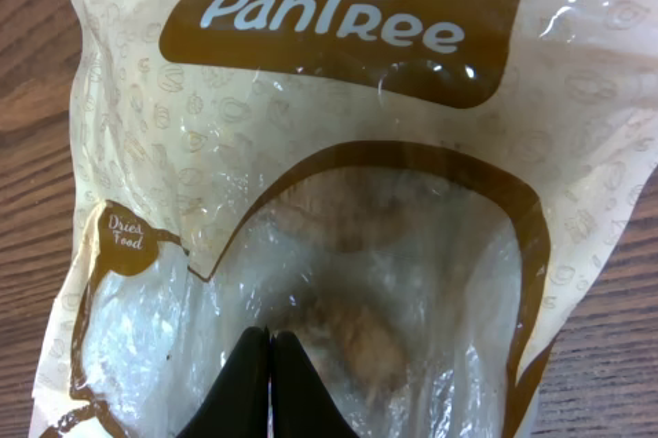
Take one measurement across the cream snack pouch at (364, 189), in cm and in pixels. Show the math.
True size ≈ 14.7 cm
Edges: (77, 188), (640, 190)
Apparent size = √((640 − 77)² + (190 − 188)²) = 563 px
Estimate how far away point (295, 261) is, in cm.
11.9
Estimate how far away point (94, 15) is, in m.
0.119
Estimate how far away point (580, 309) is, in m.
0.110
